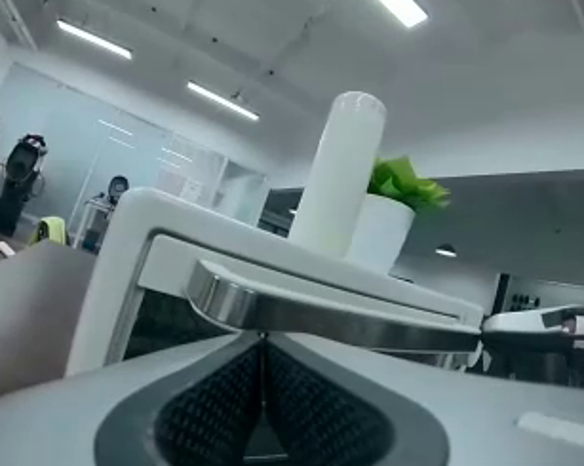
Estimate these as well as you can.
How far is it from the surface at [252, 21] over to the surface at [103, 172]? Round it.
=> Approximately 11 ft.
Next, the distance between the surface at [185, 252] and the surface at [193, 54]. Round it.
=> 17 ft
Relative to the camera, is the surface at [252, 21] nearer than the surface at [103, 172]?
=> Yes.
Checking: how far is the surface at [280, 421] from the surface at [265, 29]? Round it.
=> 14 ft or so.
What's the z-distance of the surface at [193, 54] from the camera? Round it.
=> 13 ft.
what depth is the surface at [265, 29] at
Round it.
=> I'd estimate 11 ft.
